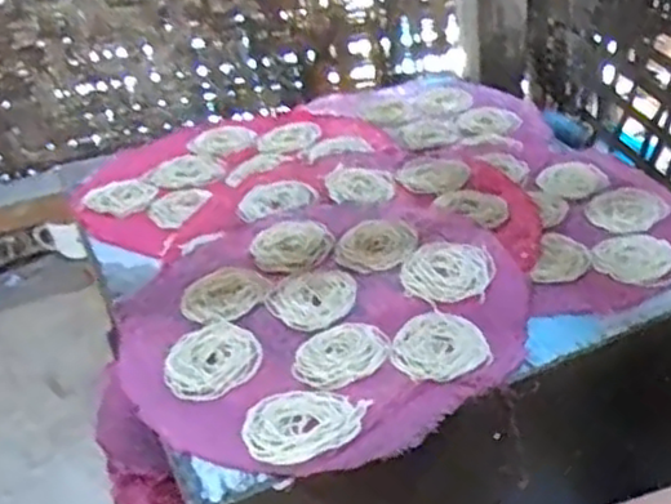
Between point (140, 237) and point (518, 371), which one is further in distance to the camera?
point (140, 237)

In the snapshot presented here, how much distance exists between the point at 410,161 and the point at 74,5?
535 mm

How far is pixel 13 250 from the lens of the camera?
123.1 cm

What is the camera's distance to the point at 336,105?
1101mm

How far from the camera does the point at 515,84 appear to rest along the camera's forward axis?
1.315 meters

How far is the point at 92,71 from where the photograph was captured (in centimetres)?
122.1

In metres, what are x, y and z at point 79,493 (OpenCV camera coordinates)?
(-0.387, 0.371, 1.336)

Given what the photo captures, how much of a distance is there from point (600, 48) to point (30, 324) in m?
0.866

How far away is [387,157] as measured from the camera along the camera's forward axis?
94.8 cm

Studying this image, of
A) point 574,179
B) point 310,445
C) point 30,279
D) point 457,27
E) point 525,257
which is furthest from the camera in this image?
point 457,27

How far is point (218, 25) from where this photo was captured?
1.241 meters

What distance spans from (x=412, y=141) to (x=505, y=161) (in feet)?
0.393

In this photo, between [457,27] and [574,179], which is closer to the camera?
[574,179]

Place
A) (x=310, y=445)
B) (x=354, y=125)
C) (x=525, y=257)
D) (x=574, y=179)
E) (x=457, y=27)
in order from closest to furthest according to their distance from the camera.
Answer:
(x=310, y=445) < (x=525, y=257) < (x=574, y=179) < (x=354, y=125) < (x=457, y=27)

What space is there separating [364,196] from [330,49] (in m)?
0.498

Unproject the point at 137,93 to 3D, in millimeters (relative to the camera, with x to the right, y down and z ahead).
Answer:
(-279, -228, 1257)

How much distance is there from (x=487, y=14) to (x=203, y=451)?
0.879 meters

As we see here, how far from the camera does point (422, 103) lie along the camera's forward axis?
1.071 meters

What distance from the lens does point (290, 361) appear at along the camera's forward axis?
0.667 m

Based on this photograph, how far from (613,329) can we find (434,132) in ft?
1.342

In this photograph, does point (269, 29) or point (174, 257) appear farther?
point (269, 29)

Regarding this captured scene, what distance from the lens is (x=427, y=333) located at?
26.61 inches

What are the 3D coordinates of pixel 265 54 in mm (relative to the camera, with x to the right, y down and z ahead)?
(-99, -289, 1260)
